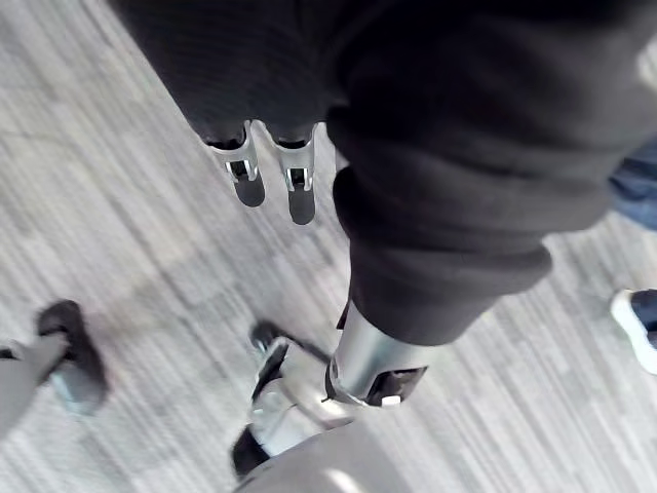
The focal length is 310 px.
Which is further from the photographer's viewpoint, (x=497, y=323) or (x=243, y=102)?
(x=497, y=323)

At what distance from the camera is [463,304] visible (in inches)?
3.31

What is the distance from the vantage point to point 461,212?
0.07 meters

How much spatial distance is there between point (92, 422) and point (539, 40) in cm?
75.2

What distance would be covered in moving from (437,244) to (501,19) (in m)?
0.04

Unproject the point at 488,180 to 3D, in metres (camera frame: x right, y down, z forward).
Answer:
(0.029, -0.015, 0.060)

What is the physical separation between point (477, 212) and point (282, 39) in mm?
54

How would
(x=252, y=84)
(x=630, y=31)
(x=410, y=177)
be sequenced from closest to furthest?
(x=630, y=31), (x=410, y=177), (x=252, y=84)

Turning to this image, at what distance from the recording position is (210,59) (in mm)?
80

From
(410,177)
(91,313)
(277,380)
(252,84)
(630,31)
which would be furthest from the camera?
(91,313)

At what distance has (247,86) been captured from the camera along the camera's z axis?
92mm

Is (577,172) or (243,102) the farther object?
(243,102)

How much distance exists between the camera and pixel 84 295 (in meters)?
0.55

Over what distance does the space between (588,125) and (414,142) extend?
0.096ft

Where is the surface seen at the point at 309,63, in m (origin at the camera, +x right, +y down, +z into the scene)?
(-0.006, -0.042, 0.068)

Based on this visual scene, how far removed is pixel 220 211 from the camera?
57.6 centimetres

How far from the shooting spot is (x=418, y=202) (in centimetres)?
6.6

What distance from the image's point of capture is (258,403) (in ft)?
1.06

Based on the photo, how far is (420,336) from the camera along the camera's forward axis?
0.345 feet

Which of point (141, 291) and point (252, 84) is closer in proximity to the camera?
point (252, 84)

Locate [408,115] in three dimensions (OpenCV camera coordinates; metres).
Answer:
(0.014, -0.027, 0.060)

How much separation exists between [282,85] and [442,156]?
0.162 feet

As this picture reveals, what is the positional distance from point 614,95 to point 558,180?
0.01m
